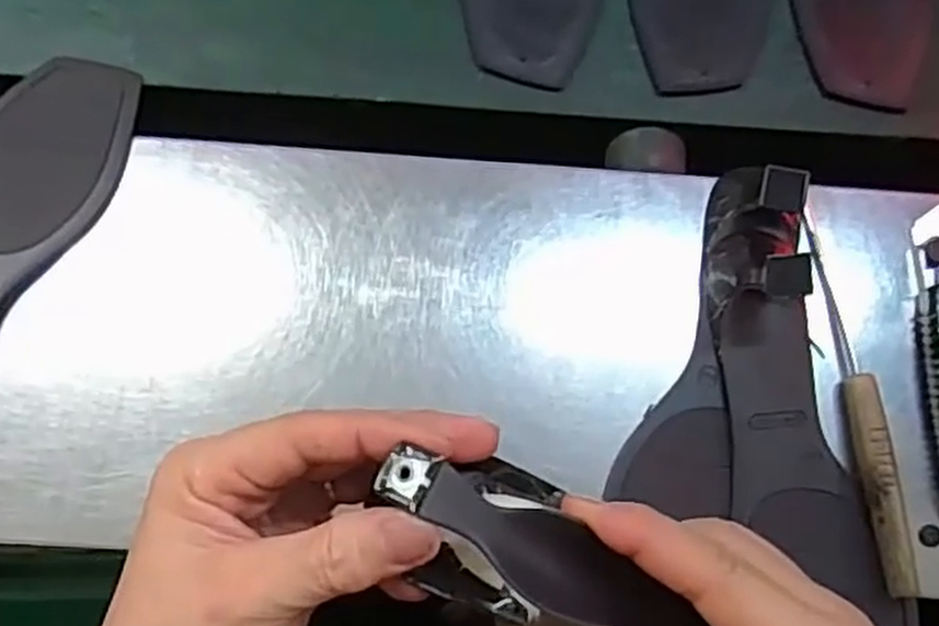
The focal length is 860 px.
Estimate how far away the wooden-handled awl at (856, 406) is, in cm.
39.8
